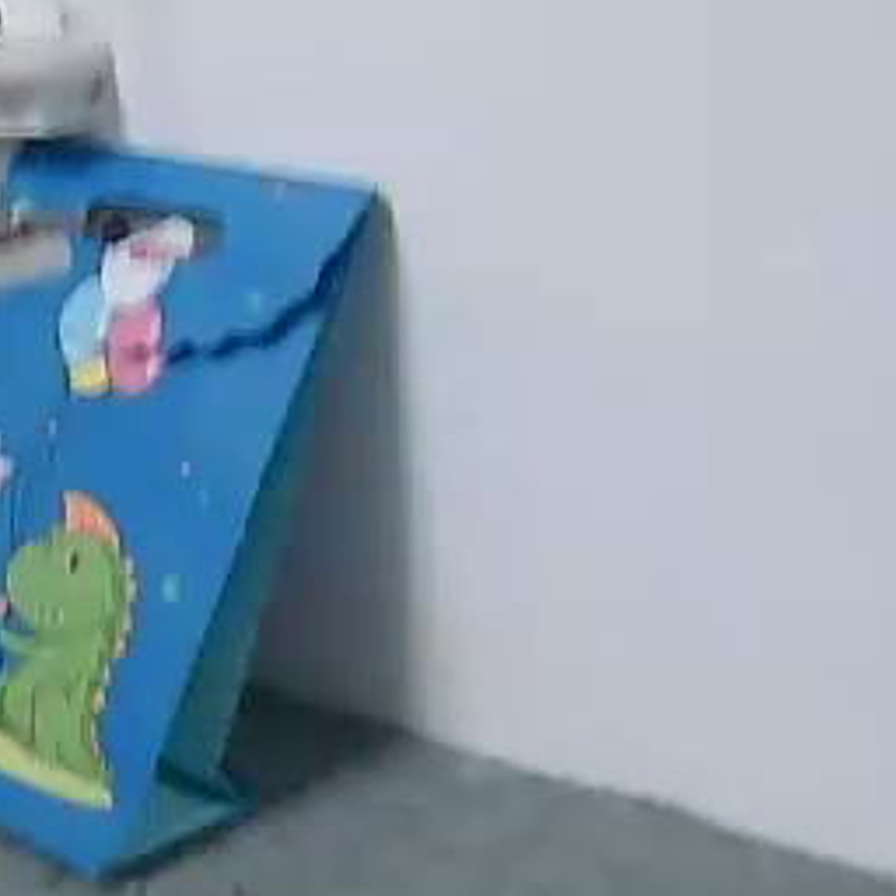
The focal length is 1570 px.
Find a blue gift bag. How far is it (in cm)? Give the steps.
Position in the image: (113, 519)
Edge pixels: (15, 839), (170, 160)
Size in pixels = √((170 − 15)² + (839 − 160)²) = 696 px
Physical size ≈ 25.4 cm
Distance = focal length × physical size / size in pixels = 1570 × 25.4 / 696 = 57.3 cm
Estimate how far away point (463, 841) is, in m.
0.566
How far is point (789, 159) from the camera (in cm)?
45.1
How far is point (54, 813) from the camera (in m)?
0.579
